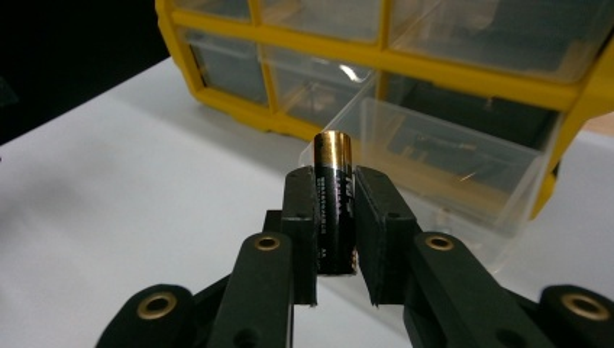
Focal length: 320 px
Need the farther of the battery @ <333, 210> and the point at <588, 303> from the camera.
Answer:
That's the battery @ <333, 210>.
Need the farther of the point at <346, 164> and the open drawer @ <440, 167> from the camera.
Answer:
That's the open drawer @ <440, 167>.
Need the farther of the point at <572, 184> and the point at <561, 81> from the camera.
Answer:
That's the point at <572, 184>.
